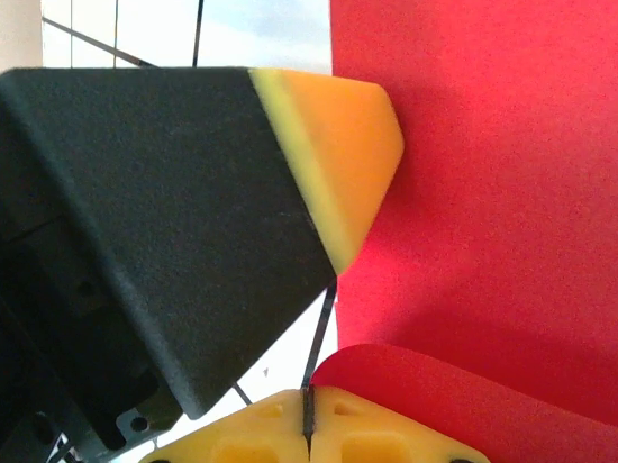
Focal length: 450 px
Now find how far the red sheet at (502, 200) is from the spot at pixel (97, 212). 7.0 cm or so.
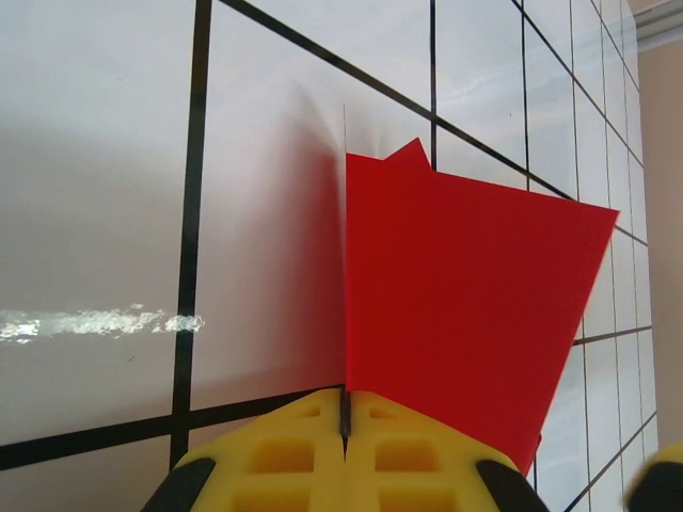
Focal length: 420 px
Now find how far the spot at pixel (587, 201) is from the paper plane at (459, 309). 28.8 cm or so.
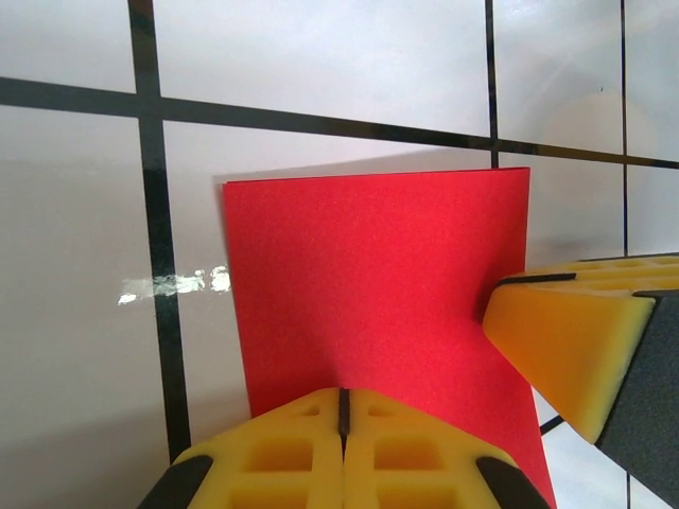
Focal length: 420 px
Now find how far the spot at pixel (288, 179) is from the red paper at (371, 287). 3.2 cm or so.
